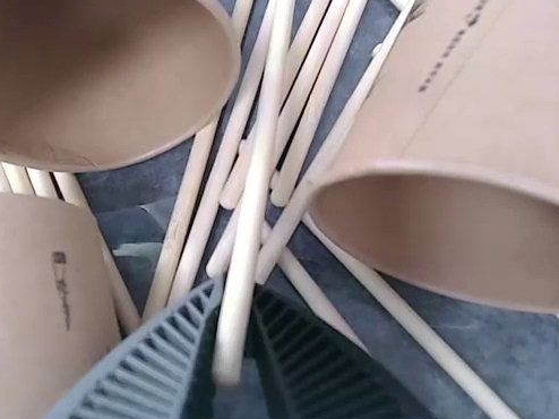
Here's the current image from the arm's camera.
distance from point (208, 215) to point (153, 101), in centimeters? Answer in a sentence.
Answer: From point (208, 215) to point (153, 101) it is 4.5 centimetres.
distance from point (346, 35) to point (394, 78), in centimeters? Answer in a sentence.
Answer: From point (346, 35) to point (394, 78) it is 6.4 centimetres.
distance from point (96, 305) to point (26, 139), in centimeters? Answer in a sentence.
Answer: From point (96, 305) to point (26, 139) it is 6.3 centimetres.
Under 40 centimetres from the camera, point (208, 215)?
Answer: Yes
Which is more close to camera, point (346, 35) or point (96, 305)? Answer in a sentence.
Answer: Of the two, point (346, 35) and point (96, 305), the one nearest the camera is point (96, 305).
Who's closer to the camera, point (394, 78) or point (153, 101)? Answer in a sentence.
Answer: Of point (153, 101) and point (394, 78), the one nearer the lens is point (394, 78).
